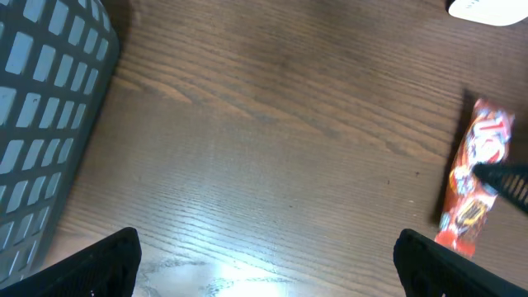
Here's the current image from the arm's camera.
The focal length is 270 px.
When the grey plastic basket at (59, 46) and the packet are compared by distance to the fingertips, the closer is the grey plastic basket.
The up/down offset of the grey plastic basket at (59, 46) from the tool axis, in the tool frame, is 5.3 cm up.
